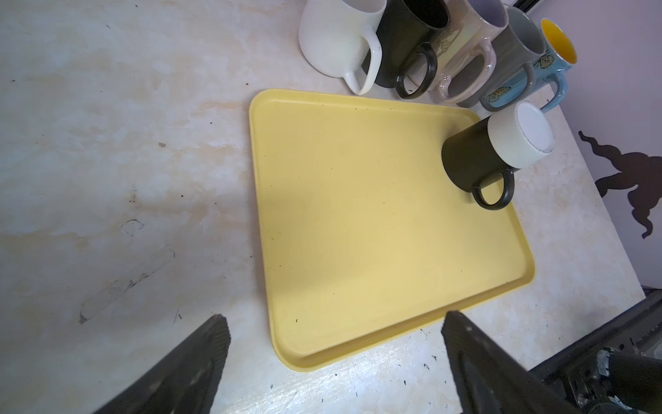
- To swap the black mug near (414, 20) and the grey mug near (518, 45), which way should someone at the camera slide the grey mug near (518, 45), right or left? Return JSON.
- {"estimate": "left"}
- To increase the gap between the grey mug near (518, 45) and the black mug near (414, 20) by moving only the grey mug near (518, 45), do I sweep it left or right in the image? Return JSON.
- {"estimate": "right"}
